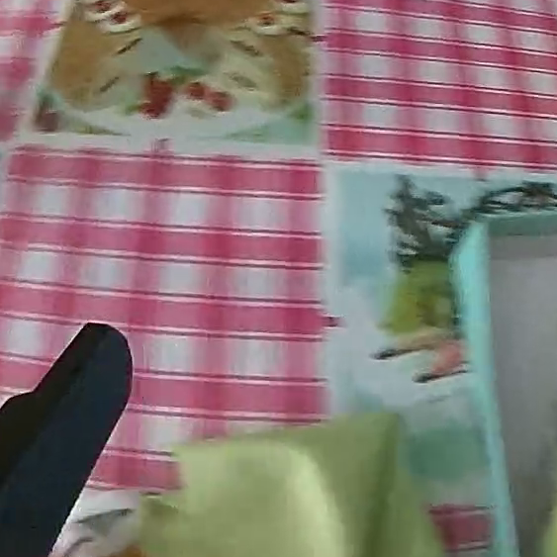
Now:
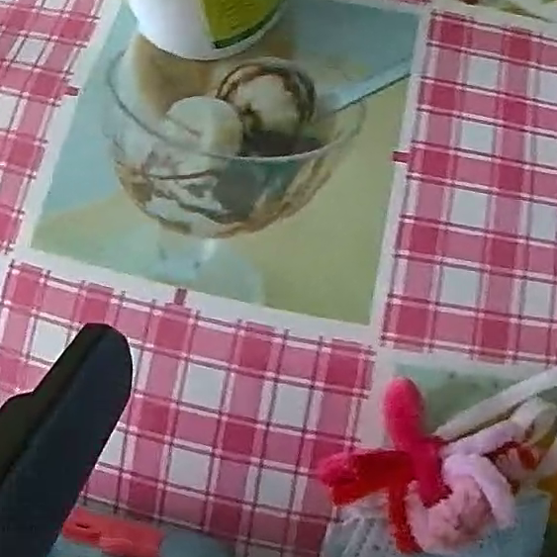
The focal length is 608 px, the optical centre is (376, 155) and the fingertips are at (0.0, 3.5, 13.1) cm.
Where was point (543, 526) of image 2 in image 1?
out of view
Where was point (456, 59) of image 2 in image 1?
[29, 191]
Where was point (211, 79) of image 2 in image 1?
out of view
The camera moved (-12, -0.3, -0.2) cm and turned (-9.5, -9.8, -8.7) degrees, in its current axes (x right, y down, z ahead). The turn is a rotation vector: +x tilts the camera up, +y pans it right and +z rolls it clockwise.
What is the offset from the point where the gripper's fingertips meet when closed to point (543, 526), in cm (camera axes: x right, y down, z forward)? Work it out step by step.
Same point in image 1: out of view, so can't triangulate
Depth by eye ≈ 15.1 cm
Right of the camera ≈ 5.0 cm
Down from the camera ≈ 11.0 cm
From the fingertips = (right, down, depth) - fingertips = (5.0, 11.0, 15.1) - (0.0, 3.5, 13.1) = (5.0, 7.5, 2.0) cm
Would closing now pinch that exact spot? no
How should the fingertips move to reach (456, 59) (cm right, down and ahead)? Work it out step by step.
Same point in image 1: (29, 191)
Lens distortion: too large to triangulate
Depth by eye ≈ 21.7 cm
Right of the camera = (x - centre x) × depth / focal length = (456 - 376) × 21.7 / 608 = 2.9 cm
Down from the camera = (y - centre y) × depth / focal length = (59 - 155) × 21.7 / 608 = -3.4 cm
From the fingertips = (right, down, depth) - fingertips = (2.9, -3.4, 21.7) - (0.0, 3.5, 13.1) = (2.9, -6.9, 8.6) cm
Would closing now pinch that exact spot? no
